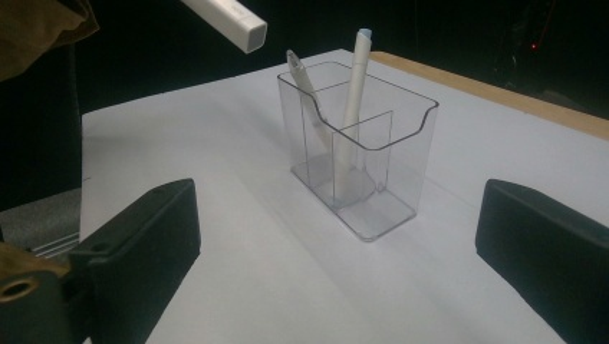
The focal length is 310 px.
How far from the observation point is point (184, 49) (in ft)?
2.852

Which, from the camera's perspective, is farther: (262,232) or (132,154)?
(132,154)

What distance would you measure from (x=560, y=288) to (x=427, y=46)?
161.9cm

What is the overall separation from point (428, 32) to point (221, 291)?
1.552 meters

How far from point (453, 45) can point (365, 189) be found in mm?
1520

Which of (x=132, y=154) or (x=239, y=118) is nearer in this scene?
(x=132, y=154)

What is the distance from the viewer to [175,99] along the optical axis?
1.667ft

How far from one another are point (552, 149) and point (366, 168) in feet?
0.826

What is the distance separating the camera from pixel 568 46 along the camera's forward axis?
1516 millimetres

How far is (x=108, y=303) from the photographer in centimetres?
5.6

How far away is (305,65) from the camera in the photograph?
1.973 ft

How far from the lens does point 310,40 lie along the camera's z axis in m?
1.128

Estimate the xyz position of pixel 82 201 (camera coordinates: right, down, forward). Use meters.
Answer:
(-0.222, 0.029, 0.311)

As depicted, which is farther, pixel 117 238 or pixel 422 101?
pixel 422 101

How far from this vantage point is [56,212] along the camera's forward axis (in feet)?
4.188

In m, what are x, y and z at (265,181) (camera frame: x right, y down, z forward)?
(-0.039, 0.009, 0.317)

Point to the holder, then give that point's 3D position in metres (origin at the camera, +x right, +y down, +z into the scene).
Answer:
(388, 172), at (0.056, 0.000, 0.207)

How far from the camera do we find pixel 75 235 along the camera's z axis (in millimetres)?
1276
